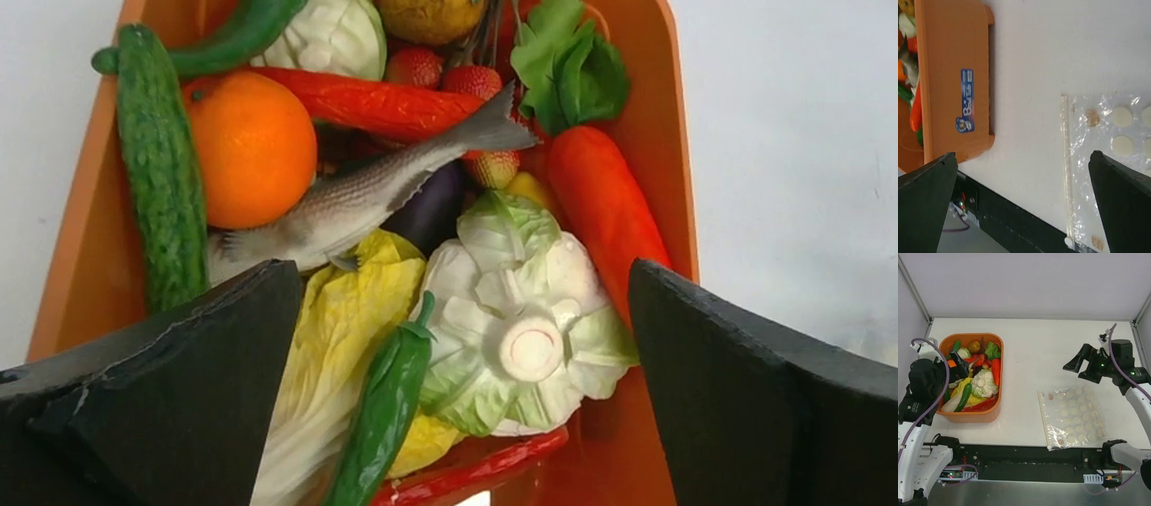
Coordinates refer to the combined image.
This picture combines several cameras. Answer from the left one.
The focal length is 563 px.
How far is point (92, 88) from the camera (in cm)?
36.4
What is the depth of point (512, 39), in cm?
35.0
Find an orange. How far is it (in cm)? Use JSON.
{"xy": [251, 146], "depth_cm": 24.7}
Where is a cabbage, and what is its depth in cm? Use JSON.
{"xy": [524, 336], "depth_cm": 25.9}
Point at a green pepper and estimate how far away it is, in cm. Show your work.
Location: (388, 407)
Endpoints: (360, 397), (414, 417)
Span in pixels = sqrt((414 - 360)^2 + (417 - 397)^2) = 58 px
Physical span: about 2.6 cm
Distance from the camera = focal length * physical span / span in pixels = 563 * 2.6 / 58 = 25.2 cm
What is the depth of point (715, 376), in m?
0.095
